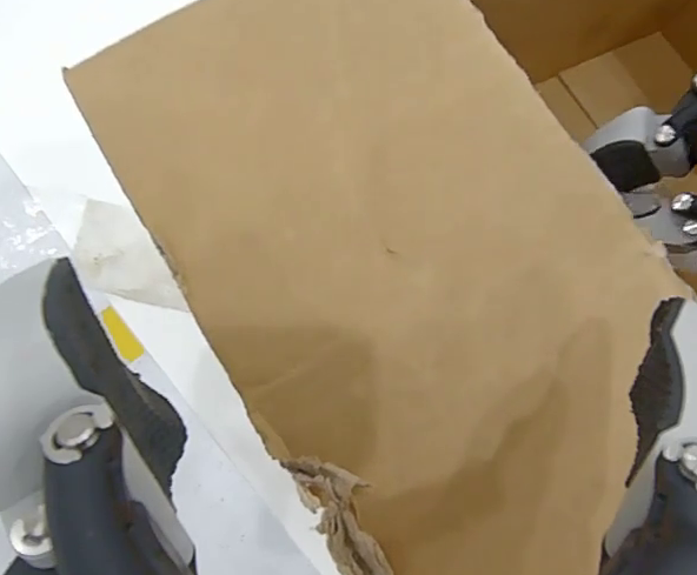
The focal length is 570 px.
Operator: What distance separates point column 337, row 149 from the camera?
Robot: roughly 16.0 centimetres
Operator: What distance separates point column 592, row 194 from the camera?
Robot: roughly 15.5 centimetres
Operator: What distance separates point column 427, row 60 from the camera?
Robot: roughly 16.6 centimetres
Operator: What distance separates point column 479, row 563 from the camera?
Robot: roughly 13.6 centimetres
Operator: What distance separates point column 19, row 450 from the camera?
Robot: roughly 8.5 centimetres
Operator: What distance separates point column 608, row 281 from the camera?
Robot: roughly 14.9 centimetres
